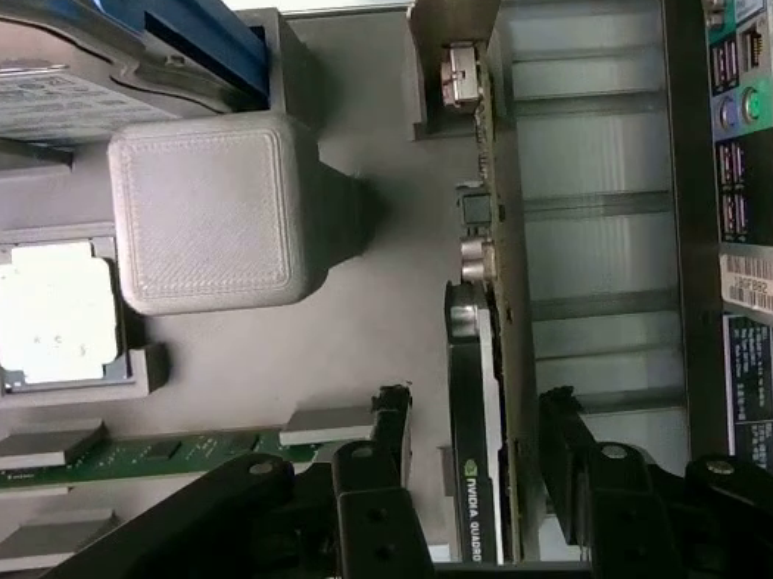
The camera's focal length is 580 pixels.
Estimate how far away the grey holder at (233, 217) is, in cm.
8.4
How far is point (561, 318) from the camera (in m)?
0.234
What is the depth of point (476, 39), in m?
0.139
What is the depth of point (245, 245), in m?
0.084
